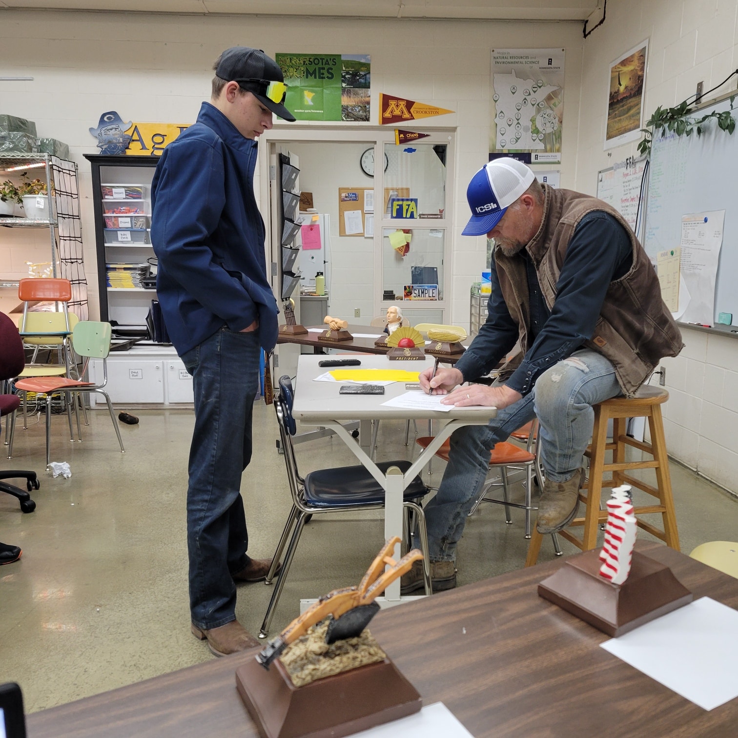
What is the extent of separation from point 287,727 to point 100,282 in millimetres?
5185

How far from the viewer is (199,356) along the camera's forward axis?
1.86 m

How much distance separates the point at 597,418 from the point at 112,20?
5.36m

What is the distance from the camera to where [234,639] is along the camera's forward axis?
6.23ft

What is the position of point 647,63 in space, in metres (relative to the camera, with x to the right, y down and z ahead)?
(1.94, -2.12, 4.26)

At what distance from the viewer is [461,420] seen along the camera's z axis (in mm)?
1896

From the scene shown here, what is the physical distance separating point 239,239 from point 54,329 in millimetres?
3308

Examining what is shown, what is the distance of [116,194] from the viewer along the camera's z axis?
523cm

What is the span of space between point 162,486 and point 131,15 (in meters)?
4.19

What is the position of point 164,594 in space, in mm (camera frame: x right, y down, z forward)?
(-775, 854, 2326)

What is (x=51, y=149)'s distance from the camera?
5.06m

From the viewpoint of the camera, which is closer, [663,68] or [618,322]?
[618,322]

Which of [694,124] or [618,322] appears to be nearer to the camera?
[618,322]

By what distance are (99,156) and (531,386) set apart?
14.7ft

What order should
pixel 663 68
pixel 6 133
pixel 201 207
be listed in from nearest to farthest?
pixel 201 207 < pixel 663 68 < pixel 6 133

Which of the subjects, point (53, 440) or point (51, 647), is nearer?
point (51, 647)

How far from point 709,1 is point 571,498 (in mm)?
3208

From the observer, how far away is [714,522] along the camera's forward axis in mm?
2926

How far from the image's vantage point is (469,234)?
6.34ft

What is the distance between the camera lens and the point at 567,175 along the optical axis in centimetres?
563

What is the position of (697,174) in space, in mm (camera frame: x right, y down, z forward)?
(1867, -1102, 3484)

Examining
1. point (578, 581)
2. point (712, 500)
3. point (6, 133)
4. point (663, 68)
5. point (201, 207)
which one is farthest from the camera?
point (6, 133)

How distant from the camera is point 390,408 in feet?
5.98
